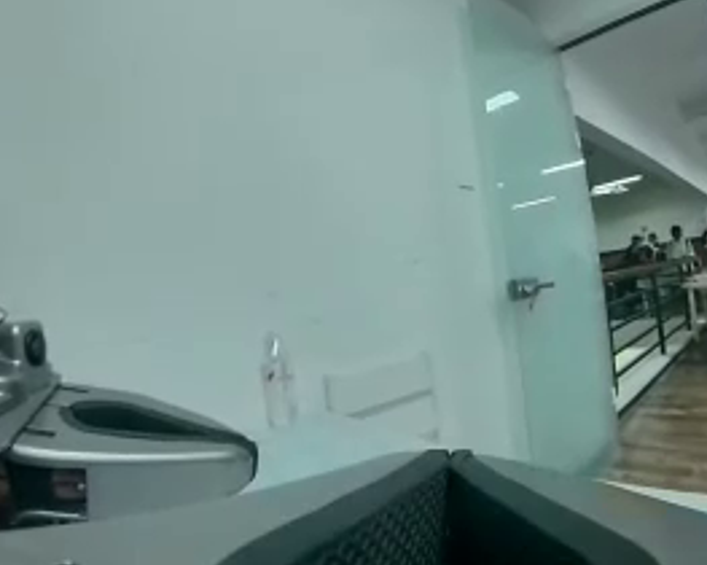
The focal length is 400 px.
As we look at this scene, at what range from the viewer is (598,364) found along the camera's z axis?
1.730m

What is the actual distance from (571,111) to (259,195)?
1750 millimetres

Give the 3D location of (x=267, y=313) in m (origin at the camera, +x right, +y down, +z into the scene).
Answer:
(-0.202, 0.073, 0.975)

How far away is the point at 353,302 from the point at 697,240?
3388 mm

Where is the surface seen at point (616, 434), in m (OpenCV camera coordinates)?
(1.335, 0.840, 1.789)

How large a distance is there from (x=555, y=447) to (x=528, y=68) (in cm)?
173.3

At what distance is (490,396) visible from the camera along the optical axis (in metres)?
1.357

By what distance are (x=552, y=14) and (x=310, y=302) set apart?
2122mm

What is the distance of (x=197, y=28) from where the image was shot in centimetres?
90.9

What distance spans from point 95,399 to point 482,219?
1.385 metres

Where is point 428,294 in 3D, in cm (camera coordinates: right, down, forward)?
(23.0, 3.9, 124.6)

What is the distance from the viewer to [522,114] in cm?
157.3

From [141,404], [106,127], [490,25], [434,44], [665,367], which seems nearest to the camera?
[141,404]

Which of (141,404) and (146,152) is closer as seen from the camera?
(141,404)

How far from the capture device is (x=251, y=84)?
983 millimetres

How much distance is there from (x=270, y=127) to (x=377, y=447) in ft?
2.590

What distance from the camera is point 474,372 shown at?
132.3 cm

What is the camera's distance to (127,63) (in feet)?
2.700

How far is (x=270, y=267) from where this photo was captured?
989 millimetres

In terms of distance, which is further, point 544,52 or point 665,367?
point 665,367

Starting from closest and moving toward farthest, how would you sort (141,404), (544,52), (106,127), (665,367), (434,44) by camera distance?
(141,404)
(106,127)
(434,44)
(544,52)
(665,367)

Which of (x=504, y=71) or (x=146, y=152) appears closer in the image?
(x=146, y=152)

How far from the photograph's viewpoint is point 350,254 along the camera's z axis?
3.645ft
